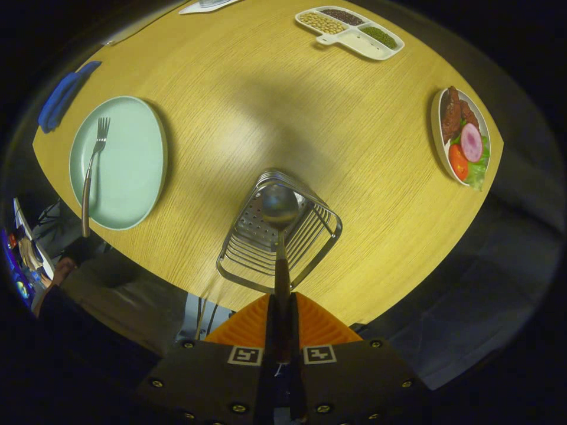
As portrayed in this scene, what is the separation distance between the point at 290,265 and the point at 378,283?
178 millimetres

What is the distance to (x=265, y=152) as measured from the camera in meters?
0.214

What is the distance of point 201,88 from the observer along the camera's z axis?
0.174 m

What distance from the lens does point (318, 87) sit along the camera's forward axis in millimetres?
186

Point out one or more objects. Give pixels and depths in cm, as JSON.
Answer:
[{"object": "holder", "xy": [256, 228], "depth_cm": 23.9}, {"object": "table", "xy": [269, 88], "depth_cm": 18.4}, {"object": "plate", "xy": [133, 171], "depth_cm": 19.7}]

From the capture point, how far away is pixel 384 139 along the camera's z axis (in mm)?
214

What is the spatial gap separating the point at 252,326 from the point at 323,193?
0.191 metres

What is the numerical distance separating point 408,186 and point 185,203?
1.019 feet

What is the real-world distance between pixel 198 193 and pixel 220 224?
0.055 meters

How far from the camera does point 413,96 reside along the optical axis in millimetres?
186

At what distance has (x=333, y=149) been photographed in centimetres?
21.7

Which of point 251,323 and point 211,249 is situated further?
point 211,249

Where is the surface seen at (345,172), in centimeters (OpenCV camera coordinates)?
(7.7, -5.8, 22.9)

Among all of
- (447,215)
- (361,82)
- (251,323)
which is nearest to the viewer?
(251,323)

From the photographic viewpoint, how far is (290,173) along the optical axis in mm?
225

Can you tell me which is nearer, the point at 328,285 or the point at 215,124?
the point at 215,124

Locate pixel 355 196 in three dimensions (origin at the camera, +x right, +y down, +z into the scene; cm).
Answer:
(9.5, -2.5, 24.1)

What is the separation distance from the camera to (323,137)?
0.212 metres
